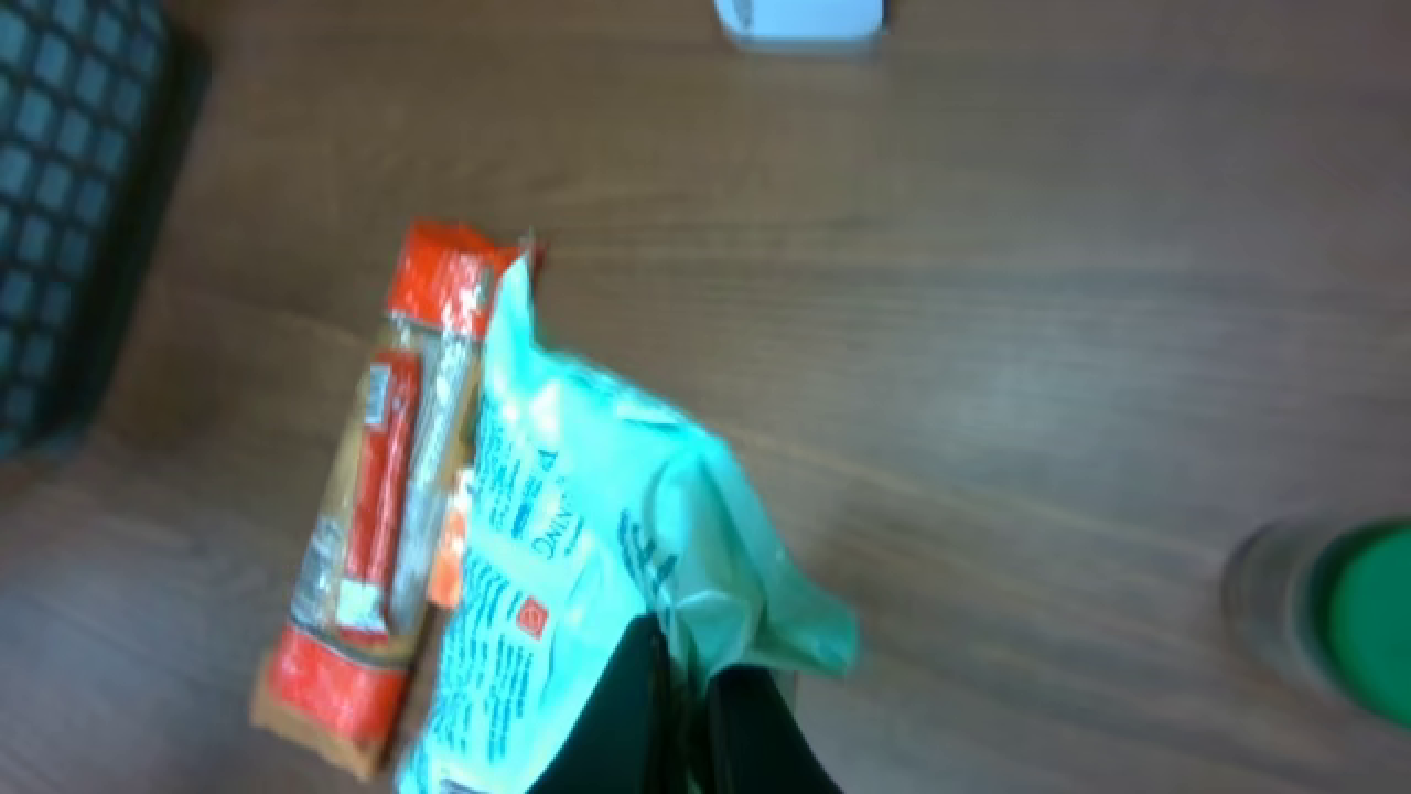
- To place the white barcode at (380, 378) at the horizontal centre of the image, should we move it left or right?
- Right
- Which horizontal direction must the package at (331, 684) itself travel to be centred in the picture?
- Right
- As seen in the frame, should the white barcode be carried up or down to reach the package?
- Down
